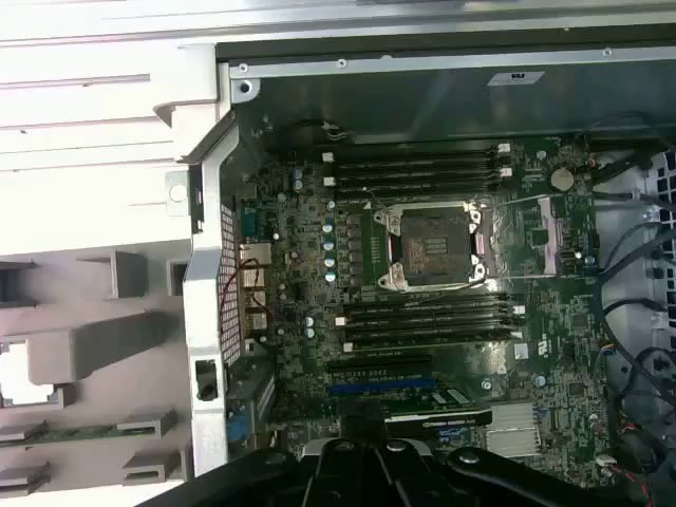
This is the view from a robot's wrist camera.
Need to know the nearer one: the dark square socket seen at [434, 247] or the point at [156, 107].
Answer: It's the point at [156, 107].
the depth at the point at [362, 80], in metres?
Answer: Roughly 0.23 metres from the viewpoint.
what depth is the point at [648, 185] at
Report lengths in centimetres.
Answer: It's 38 centimetres away.
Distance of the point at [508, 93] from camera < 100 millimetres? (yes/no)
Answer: No
